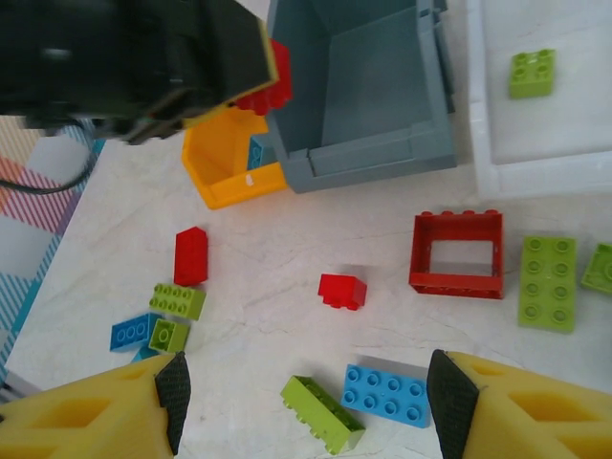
Question: If y coordinates were measured upward from the bottom edge of the photo, which of the small red lego located at (189, 252) or the small lime green lego located at (330, 421) would have the smaller y?
Answer: The small lime green lego.

Question: If a marble started at the small red lego located at (189, 252) and rolled straight toward the left edge of the photo, would it cross the photo's centre line?
Answer: No.

Question: Ranking the objects by how close they appear to the image's bottom edge, closest first, does the small red lego located at (189, 252) rank above the small lime green lego located at (330, 421)?
Answer: No.

